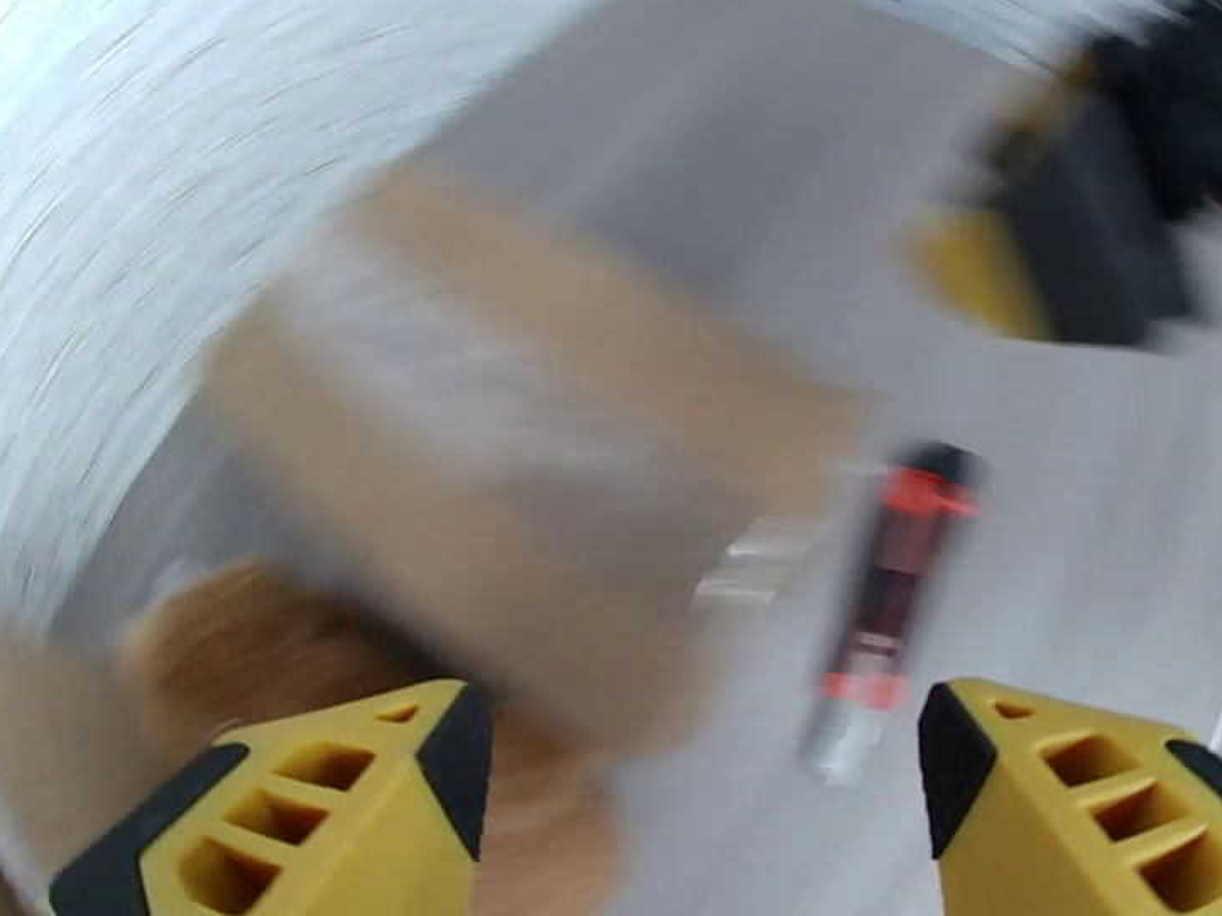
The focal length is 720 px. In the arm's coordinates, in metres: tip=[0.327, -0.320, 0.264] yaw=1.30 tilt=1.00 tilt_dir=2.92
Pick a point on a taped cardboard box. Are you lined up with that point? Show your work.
Taped cardboard box: pixel (538, 440)
Going straight down, the gripper lands at: (739, 741)
Error right in the image ~ -0.058 m
Error up in the image ~ 0.088 m
Image right, in the arm's axes = (cos(yaw), sin(yaw)) = (cos(1.30), sin(1.30)) = (0.267, 0.964)
Image up, in the arm's axes = (-sin(yaw), cos(yaw)) = (-0.964, 0.267)
Move = error right * image right + error up * image up = -0.058 * (0.267, 0.964) + 0.088 * (-0.964, 0.267) = (-0.100, -0.032) m
Target = tip + move = (0.327, -0.320) + (-0.100, -0.032) = (0.227, -0.352) m
Length of the move = sqrt((-0.100)**2 + (-0.032)**2) = 0.105 m
Lined up (within 0.02 m)? 0.105 >= 0.02, so no
